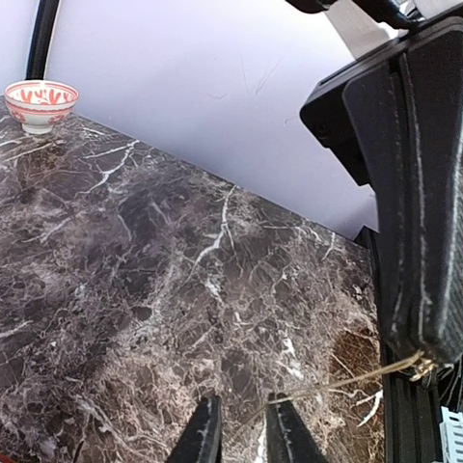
TCP vertical move in camera frame for the patterned bowl at 38,115 = up
TCP approach offset of the patterned bowl at 38,115 (centimetres) = 33.9
the patterned bowl at 38,115 L/R of the jaws = left
